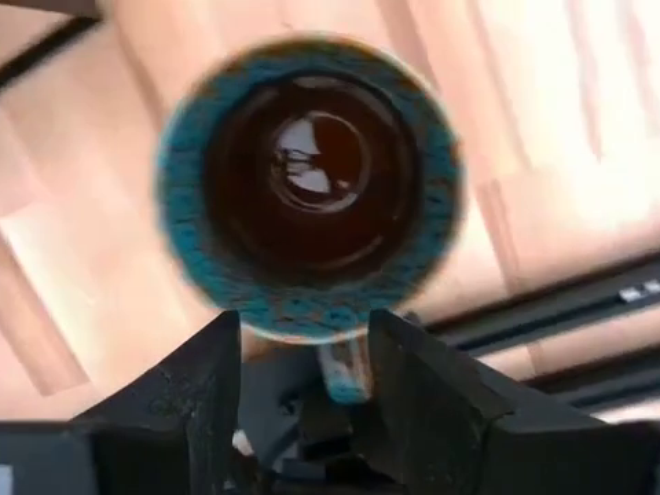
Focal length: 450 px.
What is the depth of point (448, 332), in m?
0.26
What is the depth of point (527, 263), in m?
0.25
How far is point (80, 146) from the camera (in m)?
0.27
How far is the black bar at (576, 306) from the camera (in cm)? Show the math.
True size: about 2.4 cm
Edge pixels: (568, 281), (582, 324)
Apparent size = sqrt((582 - 568)^2 + (324 - 281)^2) = 45 px
Depth = focal length * true size / apparent size = 450 * 2.4 / 45 = 24.0 cm
